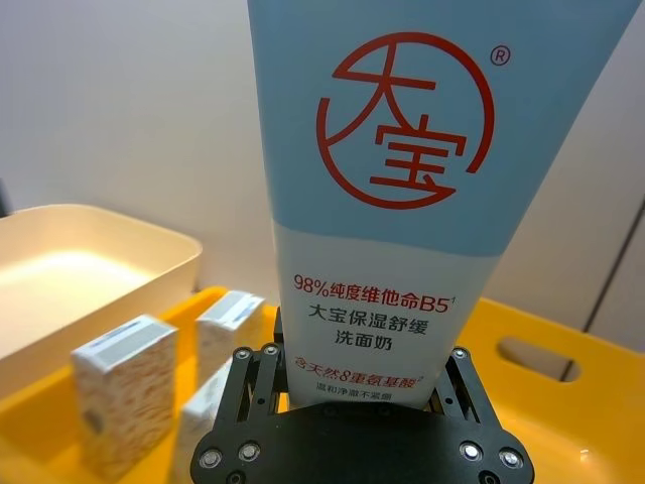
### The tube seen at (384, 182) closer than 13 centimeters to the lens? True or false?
True.

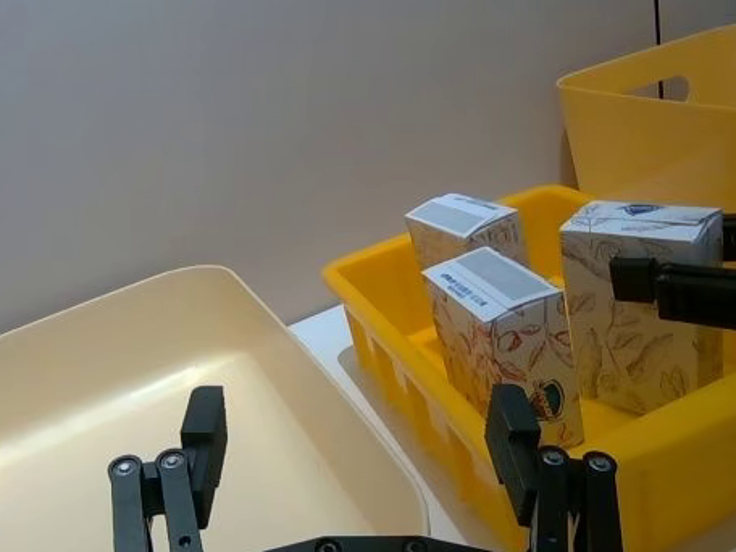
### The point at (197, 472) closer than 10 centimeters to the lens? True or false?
False.

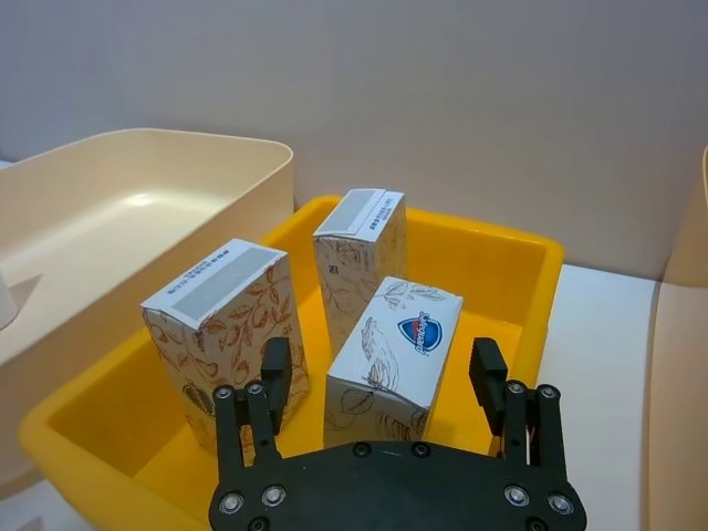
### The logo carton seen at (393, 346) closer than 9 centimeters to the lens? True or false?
False.

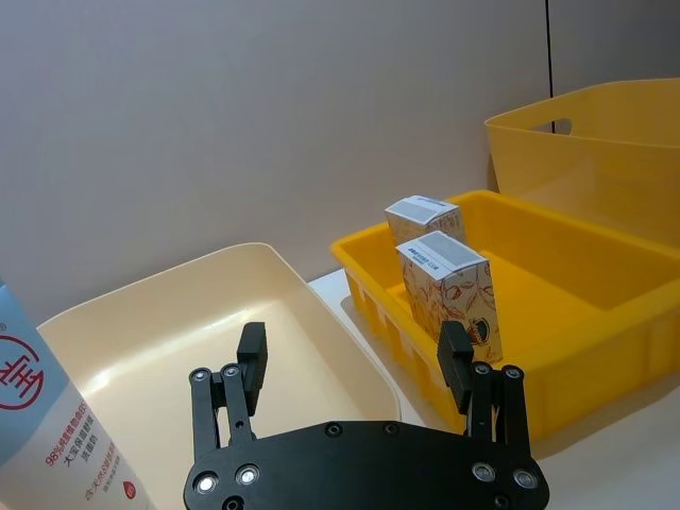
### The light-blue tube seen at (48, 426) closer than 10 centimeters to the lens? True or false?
False.

